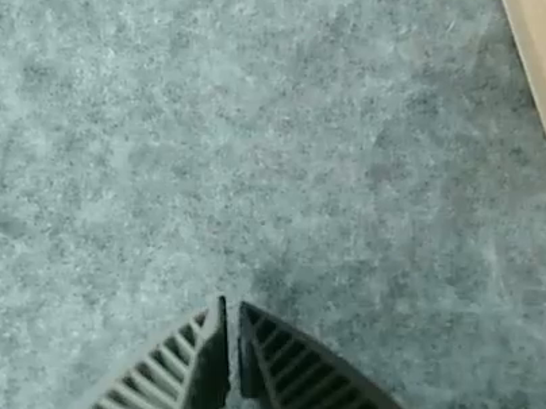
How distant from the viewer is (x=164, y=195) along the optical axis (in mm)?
163

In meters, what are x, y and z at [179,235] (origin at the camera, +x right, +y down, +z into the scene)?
(-0.024, 0.008, 0.160)

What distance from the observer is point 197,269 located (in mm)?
157

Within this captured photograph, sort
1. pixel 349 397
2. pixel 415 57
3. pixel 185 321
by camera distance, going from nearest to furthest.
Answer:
pixel 349 397 → pixel 185 321 → pixel 415 57

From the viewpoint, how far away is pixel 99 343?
15.4 centimetres

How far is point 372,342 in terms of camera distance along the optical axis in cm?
14.9

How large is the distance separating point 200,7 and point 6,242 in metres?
0.083

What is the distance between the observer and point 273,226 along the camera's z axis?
158mm

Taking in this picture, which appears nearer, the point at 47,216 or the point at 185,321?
the point at 185,321

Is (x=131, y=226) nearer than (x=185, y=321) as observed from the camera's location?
No

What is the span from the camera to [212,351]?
0.384 ft

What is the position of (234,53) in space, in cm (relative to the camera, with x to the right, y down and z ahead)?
(-1.0, -4.1, 17.1)

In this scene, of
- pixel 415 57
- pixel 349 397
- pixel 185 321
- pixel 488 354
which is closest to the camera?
pixel 349 397

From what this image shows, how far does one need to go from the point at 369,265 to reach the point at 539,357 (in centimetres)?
4.6

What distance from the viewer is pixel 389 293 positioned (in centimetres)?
15.1

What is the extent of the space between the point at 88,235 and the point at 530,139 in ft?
0.387

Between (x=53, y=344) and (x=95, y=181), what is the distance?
0.044m

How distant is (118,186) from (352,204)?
0.062 m

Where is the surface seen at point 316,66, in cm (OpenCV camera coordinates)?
(1.2, -3.7, 16.9)

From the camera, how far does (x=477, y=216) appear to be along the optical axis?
6.09 inches

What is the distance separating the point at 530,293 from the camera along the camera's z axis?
0.149 m

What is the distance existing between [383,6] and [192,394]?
4.73 inches
